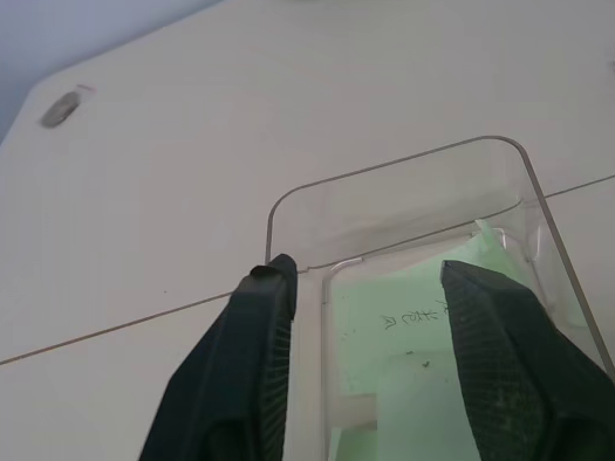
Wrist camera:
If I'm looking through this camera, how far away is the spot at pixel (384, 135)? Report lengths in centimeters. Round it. 28 cm
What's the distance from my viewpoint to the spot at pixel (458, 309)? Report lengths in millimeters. 93 mm
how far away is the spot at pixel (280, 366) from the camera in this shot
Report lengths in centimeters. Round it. 8 cm
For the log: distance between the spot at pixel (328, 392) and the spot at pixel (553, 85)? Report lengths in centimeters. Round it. 20 cm
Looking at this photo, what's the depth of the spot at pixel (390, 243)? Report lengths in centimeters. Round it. 23 cm
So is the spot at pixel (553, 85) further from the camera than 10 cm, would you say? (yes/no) Yes
